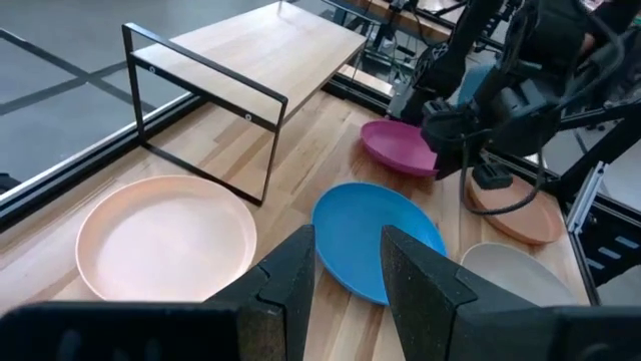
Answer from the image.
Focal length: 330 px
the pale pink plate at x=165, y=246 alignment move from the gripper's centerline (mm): 194 left and 142 down
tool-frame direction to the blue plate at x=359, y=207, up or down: down
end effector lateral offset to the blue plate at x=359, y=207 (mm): 44 right
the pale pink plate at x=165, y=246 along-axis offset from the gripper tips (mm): 231
